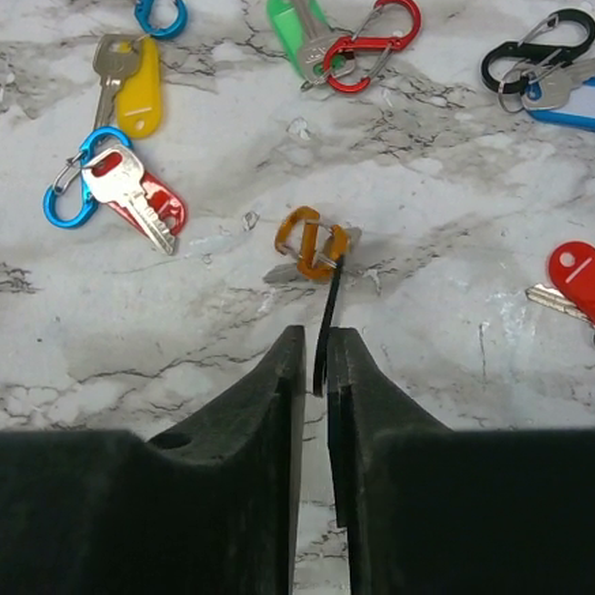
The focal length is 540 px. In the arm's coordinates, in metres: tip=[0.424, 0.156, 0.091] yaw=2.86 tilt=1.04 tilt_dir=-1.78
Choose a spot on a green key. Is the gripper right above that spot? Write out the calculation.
Green key: pixel (292, 12)
Where the gripper would land: (346, 343)
Offset right in the picture ~ -0.021 m
Offset up in the picture ~ 0.146 m
Picture right, in the arm's axes = (cos(yaw), sin(yaw)) = (cos(2.86), sin(2.86)) = (-0.961, 0.278)
Picture up, in the arm's axes = (-sin(yaw), cos(yaw)) = (-0.278, -0.961)
Move = offset right * picture right + offset up * picture up = -0.021 * (-0.961, 0.278) + 0.146 * (-0.278, -0.961) = (-0.020, -0.146) m
Target = tip + move = (0.424, 0.156) + (-0.020, -0.146) = (0.404, 0.010) m
Distance to move = sqrt((-0.020)**2 + (-0.146)**2) = 0.147 m
Lined up (within 0.02 m)? 0.147 >= 0.02, so no
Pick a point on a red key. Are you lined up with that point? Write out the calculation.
Red key: pixel (155, 207)
Where the gripper would land: (346, 343)
Offset right in the picture ~ -0.082 m
Offset up in the picture ~ 0.060 m
Picture right, in the arm's axes = (cos(yaw), sin(yaw)) = (cos(2.86), sin(2.86)) = (-0.961, 0.278)
Picture up, in the arm's axes = (-sin(yaw), cos(yaw)) = (-0.278, -0.961)
Move = offset right * picture right + offset up * picture up = -0.082 * (-0.961, 0.278) + 0.060 * (-0.278, -0.961) = (0.062, -0.080) m
Target = tip + move = (0.424, 0.156) + (0.062, -0.080) = (0.486, 0.076) m
Distance to move = sqrt(0.062**2 + (-0.080)**2) = 0.101 m
Lined up (within 0.02 m)? 0.101 >= 0.02, so no
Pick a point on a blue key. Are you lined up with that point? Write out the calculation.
Blue key: pixel (588, 102)
Where the gripper would land: (346, 343)
Offset right in the picture ~ 0.103 m
Offset up in the picture ~ 0.096 m
Picture right, in the arm's axes = (cos(yaw), sin(yaw)) = (cos(2.86), sin(2.86)) = (-0.961, 0.278)
Picture up, in the arm's axes = (-sin(yaw), cos(yaw)) = (-0.278, -0.961)
Move = offset right * picture right + offset up * picture up = 0.103 * (-0.961, 0.278) + 0.096 * (-0.278, -0.961) = (-0.126, -0.064) m
Target = tip + move = (0.424, 0.156) + (-0.126, -0.064) = (0.298, 0.092) m
Distance to move = sqrt((-0.126)**2 + (-0.064)**2) = 0.141 m
Lined up (within 0.02 m)? 0.141 >= 0.02, so no
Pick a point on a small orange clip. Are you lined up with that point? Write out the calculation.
Small orange clip: pixel (312, 243)
Where the gripper would land: (346, 343)
Offset right in the picture ~ -0.013 m
Offset up in the picture ~ 0.041 m
Picture right, in the arm's axes = (cos(yaw), sin(yaw)) = (cos(2.86), sin(2.86)) = (-0.961, 0.278)
Picture up, in the arm's axes = (-sin(yaw), cos(yaw)) = (-0.278, -0.961)
Move = offset right * picture right + offset up * picture up = -0.013 * (-0.961, 0.278) + 0.041 * (-0.278, -0.961) = (0.001, -0.043) m
Target = tip + move = (0.424, 0.156) + (0.001, -0.043) = (0.425, 0.113) m
Distance to move = sqrt(0.001**2 + (-0.043)**2) = 0.043 m
Lined up (within 0.02 m)? 0.043 >= 0.02, so no
